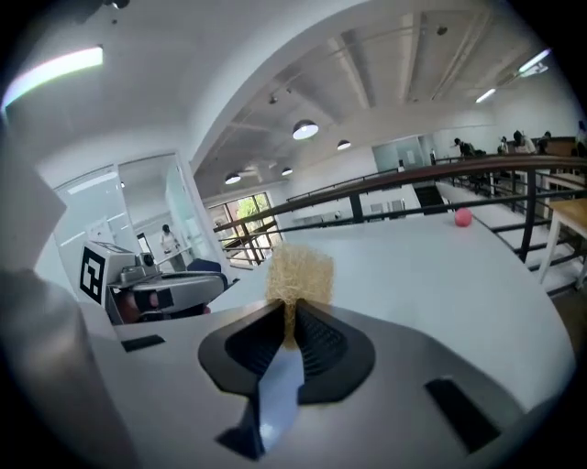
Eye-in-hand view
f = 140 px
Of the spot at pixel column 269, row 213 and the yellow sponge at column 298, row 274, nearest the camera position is the yellow sponge at column 298, row 274.
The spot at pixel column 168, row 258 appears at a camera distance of 289 centimeters.
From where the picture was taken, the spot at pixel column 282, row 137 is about 503 centimeters away.
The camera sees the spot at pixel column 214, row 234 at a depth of 210 centimeters.
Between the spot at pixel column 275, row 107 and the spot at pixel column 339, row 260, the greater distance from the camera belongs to the spot at pixel column 275, row 107.
